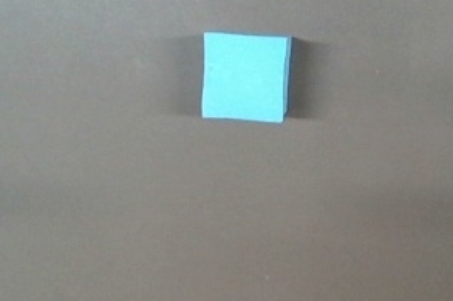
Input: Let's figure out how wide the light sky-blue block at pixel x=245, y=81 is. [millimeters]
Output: 58 millimeters
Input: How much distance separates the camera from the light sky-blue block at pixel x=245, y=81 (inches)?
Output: 16.7 inches
